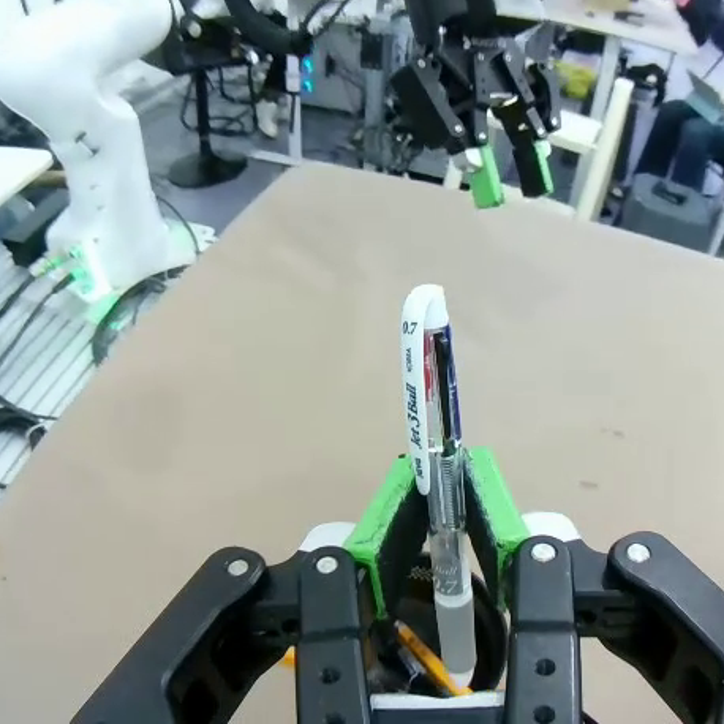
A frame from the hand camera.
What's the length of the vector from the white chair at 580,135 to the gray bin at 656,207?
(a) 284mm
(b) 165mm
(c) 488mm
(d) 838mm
c
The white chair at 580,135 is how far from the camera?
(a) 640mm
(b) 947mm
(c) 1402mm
c
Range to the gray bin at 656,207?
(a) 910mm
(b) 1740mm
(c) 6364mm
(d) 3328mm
b
